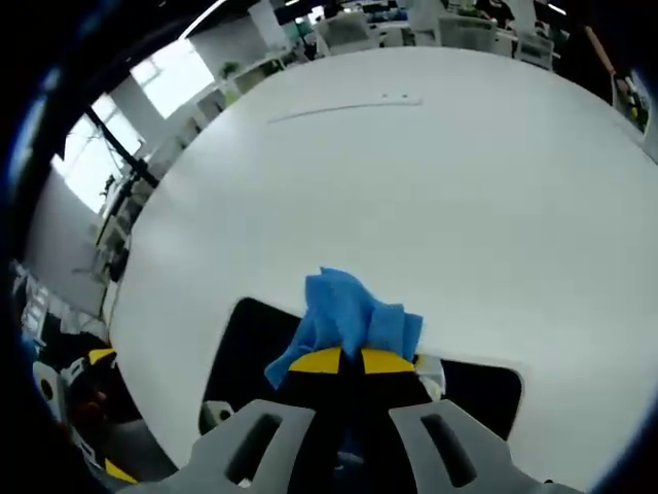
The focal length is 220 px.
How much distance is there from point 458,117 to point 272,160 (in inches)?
10.35

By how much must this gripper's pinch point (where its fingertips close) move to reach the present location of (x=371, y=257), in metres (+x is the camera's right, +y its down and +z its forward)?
(0.012, -0.051, 0.035)

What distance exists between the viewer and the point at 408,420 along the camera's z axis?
5.1cm

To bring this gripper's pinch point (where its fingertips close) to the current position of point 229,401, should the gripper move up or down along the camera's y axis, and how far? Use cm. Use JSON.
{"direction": "down", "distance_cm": 6.9}

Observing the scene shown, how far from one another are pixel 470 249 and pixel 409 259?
4.8 centimetres

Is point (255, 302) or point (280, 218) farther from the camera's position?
point (280, 218)

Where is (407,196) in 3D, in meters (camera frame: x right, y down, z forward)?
(0.058, -0.049, 0.180)

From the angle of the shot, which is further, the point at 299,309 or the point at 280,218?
the point at 280,218

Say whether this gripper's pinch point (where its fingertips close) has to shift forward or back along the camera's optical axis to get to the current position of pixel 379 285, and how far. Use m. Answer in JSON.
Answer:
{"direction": "forward", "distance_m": 0.023}

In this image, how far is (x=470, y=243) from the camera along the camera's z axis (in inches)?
5.64

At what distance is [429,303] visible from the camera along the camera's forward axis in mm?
134

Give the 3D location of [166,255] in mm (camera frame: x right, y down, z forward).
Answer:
(-281, 7, 265)

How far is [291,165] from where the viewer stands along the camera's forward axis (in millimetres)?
254

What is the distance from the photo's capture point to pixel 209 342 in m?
0.168

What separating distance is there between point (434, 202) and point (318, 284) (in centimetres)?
11.8

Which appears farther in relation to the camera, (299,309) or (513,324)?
(299,309)

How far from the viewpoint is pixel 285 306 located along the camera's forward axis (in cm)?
16.4

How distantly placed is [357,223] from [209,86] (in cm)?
510.9

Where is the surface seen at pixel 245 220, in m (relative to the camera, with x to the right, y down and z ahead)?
(-0.110, -0.035, 0.230)

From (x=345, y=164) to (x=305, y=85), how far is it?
16.46 inches

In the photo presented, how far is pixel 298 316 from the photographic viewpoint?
0.156 meters

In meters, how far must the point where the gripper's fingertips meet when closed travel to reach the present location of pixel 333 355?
0.034

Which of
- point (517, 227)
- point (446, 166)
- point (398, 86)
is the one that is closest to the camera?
point (517, 227)

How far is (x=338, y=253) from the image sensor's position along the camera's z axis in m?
0.173

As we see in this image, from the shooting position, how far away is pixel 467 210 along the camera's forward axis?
156 millimetres

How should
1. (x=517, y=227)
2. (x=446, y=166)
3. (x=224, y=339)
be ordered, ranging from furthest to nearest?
(x=446, y=166), (x=224, y=339), (x=517, y=227)

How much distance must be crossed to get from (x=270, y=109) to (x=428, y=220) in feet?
1.515
